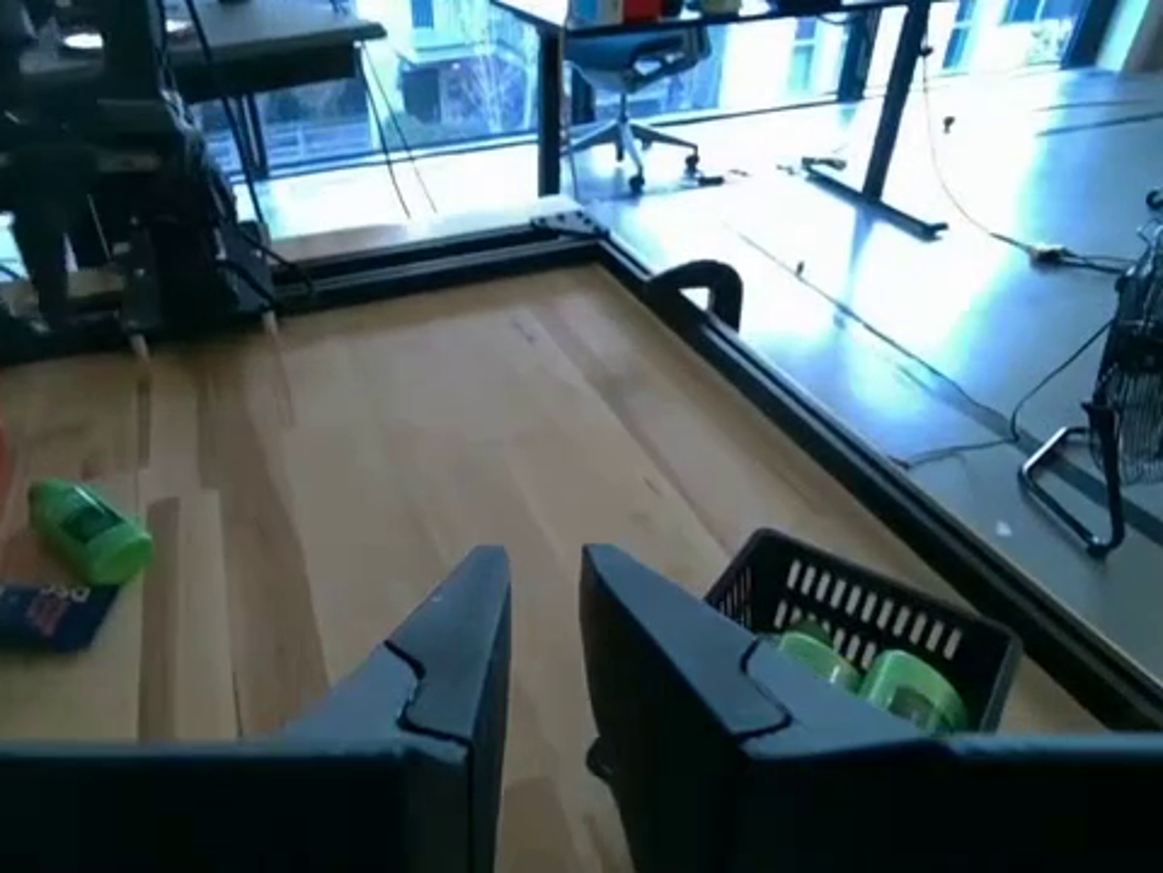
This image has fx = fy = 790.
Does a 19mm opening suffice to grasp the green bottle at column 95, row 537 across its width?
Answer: no
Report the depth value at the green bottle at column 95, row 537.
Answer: 42.7cm
